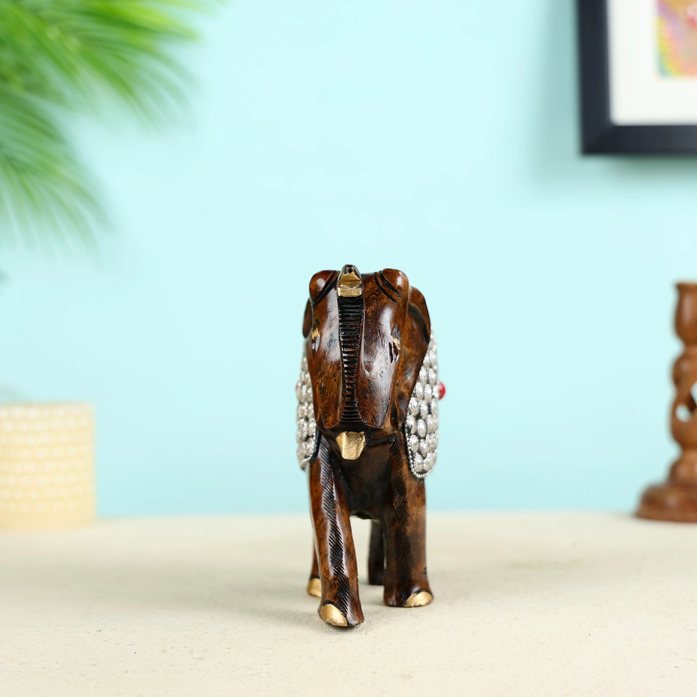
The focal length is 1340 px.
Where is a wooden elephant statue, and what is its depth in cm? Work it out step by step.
Pixel: (369, 434)
Opposite edges: (360, 621), (366, 275)
Size in pixels = √((366 − 360)² + (621 − 275)²) = 346 px
Physical size ≈ 13.5 cm
Distance from the camera = focal length × physical size / size in pixels = 1340 × 13.5 / 346 = 52.3 cm
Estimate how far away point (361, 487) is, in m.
0.533
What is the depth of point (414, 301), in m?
0.534
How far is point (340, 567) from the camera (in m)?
0.508
